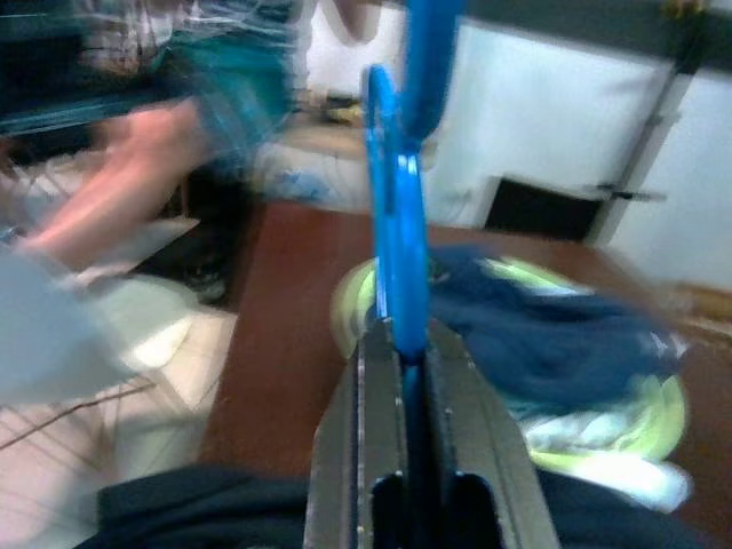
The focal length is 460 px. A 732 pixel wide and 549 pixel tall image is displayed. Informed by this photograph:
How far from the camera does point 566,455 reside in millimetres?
330

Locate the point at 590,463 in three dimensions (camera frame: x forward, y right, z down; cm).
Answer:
(31.6, 15.2, 13.0)

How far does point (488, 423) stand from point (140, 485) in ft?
0.980

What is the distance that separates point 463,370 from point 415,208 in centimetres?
3.0

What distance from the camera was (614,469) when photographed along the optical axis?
1.028ft

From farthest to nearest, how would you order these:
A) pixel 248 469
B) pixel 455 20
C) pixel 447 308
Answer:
pixel 447 308
pixel 248 469
pixel 455 20

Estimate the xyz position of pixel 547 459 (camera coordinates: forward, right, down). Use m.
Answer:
(0.320, 0.124, 0.128)

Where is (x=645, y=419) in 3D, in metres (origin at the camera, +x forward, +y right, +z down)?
(0.368, 0.221, 0.116)

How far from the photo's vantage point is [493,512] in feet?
0.205

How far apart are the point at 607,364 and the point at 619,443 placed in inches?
2.42

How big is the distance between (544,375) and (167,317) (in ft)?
2.411

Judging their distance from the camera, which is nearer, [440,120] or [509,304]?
[440,120]

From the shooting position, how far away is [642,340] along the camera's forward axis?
412mm

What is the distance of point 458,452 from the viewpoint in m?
0.068

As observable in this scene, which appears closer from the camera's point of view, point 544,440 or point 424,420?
point 424,420

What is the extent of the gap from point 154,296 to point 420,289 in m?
0.935

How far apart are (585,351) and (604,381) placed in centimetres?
3.7

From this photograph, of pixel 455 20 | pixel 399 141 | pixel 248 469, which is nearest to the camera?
pixel 455 20

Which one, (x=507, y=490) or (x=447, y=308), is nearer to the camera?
(x=507, y=490)

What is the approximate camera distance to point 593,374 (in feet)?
1.226

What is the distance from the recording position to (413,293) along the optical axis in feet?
0.273

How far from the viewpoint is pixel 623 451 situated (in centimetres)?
34.6

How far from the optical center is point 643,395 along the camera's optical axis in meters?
0.371
